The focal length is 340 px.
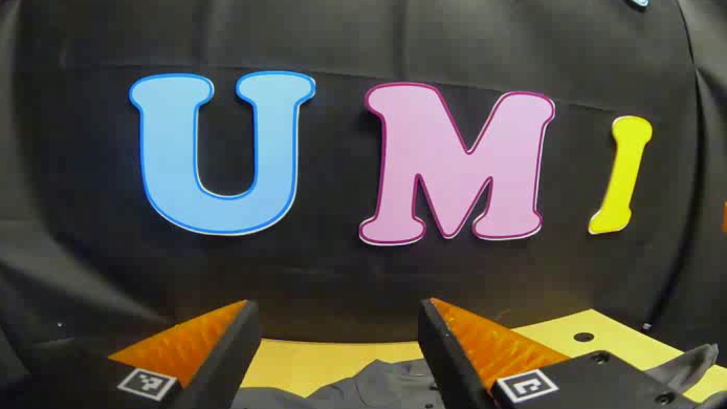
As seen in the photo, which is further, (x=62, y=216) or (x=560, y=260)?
(x=560, y=260)

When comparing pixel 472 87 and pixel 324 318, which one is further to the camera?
pixel 324 318

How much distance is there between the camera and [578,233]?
63.2 centimetres

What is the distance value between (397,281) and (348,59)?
459 millimetres

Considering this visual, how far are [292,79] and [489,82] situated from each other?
0.343 m

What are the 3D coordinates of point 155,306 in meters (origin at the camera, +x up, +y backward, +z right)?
(-0.268, -0.593, -0.434)

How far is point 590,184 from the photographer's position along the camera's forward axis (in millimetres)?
600

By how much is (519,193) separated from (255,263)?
507 millimetres

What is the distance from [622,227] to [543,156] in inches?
13.86

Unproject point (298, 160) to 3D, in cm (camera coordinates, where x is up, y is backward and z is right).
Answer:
(7.9, -53.3, -10.6)

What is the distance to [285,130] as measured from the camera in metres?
0.511

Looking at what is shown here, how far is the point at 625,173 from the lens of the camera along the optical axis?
0.605 m

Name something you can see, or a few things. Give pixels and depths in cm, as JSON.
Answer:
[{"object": "table", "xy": [301, 363], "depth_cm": 59.5}]

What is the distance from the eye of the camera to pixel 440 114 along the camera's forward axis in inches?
20.88

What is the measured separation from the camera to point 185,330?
4.38 inches

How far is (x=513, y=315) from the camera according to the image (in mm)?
681

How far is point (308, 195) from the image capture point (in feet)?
1.813
